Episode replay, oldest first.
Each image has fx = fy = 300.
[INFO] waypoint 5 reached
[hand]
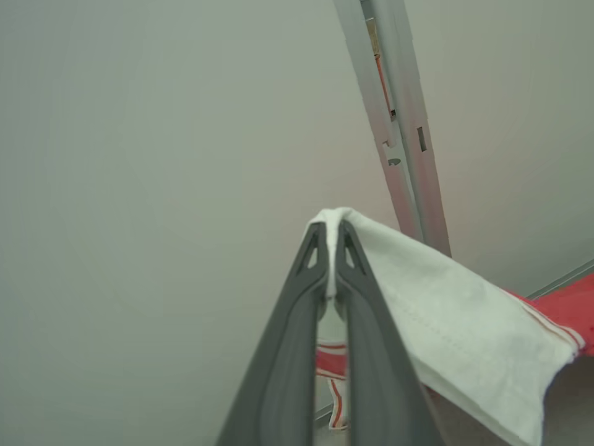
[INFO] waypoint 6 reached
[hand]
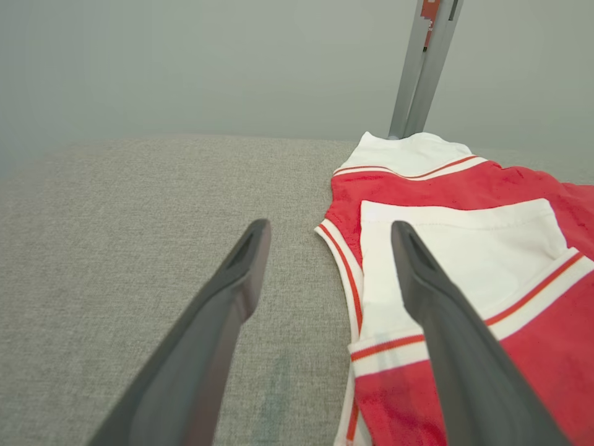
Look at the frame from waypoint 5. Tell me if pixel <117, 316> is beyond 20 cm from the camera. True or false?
true

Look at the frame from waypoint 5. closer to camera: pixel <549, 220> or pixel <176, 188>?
Pixel <176, 188> sits closer.

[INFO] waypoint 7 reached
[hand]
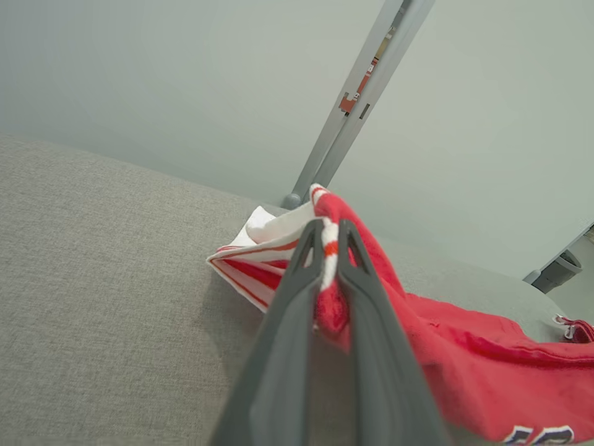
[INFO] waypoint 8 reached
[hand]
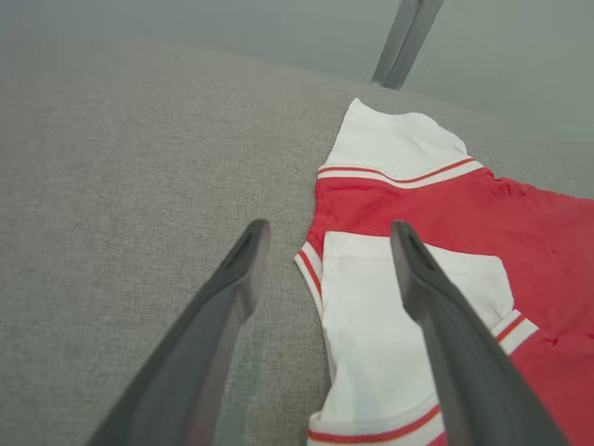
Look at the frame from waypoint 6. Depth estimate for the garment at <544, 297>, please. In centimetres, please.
That's 16.8 cm.

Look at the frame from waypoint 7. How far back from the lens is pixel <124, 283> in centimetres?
24.7 cm, roughly.

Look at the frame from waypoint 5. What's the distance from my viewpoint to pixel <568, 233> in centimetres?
I'd say 50.1 cm.

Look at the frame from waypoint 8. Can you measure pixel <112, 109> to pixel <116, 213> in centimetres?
11.4 cm

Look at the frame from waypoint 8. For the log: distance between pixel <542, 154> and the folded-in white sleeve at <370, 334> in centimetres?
About 34.7 cm apart.

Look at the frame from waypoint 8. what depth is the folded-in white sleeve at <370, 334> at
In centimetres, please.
The camera is 17.0 cm from the folded-in white sleeve at <370, 334>.

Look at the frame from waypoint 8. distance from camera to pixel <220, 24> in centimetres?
57.2 cm or so.

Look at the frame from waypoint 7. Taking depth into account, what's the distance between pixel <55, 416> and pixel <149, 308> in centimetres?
8.2 cm or so.

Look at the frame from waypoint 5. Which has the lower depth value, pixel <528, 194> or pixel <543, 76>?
Pixel <543, 76> is closest.

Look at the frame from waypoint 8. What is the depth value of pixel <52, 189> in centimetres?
I'd estimate 20.3 cm.

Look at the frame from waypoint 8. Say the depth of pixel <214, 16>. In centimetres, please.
Looks like 56.1 cm.

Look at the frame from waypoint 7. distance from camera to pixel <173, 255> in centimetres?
That's 28.5 cm.

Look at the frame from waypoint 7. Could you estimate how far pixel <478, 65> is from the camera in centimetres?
It's roughly 59.0 cm from the lens.

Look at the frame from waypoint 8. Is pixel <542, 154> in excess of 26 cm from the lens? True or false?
true

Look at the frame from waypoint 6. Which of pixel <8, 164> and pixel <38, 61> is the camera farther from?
Pixel <8, 164> sits farther back.

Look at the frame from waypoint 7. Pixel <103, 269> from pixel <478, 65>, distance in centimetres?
Around 73.6 cm, point to point.

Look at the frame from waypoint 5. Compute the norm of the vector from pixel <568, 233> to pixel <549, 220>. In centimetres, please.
I'd say 6.3 cm.

